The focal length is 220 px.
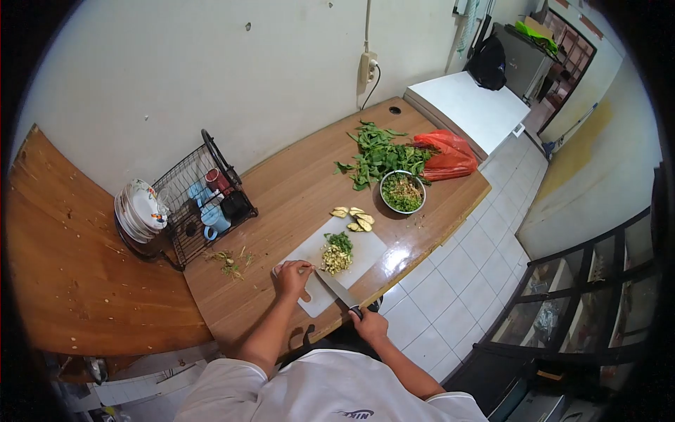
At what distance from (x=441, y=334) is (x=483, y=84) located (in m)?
1.81

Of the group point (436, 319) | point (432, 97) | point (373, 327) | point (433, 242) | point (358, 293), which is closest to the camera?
point (373, 327)

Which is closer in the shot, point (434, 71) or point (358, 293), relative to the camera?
point (358, 293)

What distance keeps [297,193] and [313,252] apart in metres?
0.24

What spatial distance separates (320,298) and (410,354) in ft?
3.29

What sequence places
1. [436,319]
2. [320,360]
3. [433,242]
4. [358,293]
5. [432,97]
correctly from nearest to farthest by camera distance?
[320,360], [358,293], [433,242], [432,97], [436,319]

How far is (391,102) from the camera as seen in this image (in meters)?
1.05

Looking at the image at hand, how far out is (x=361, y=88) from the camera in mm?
889

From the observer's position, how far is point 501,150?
6.232ft

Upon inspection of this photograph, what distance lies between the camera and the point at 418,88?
1005 mm

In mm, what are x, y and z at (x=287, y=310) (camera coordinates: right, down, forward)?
(-136, 258, 541)

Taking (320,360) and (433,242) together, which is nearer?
(320,360)

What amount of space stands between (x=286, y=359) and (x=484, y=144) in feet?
4.15

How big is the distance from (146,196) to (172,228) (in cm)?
26.9

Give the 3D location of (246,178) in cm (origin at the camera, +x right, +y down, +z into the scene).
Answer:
(-39.3, -16.3, 86.7)

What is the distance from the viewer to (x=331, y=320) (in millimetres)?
673

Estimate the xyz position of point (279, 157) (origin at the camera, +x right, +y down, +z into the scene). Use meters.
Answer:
(-0.250, -0.253, 0.890)

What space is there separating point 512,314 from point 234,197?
6.514ft

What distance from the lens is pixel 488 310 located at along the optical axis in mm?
1278

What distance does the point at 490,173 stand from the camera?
1774mm

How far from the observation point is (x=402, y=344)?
1.23m

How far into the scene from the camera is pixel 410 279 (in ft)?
4.63
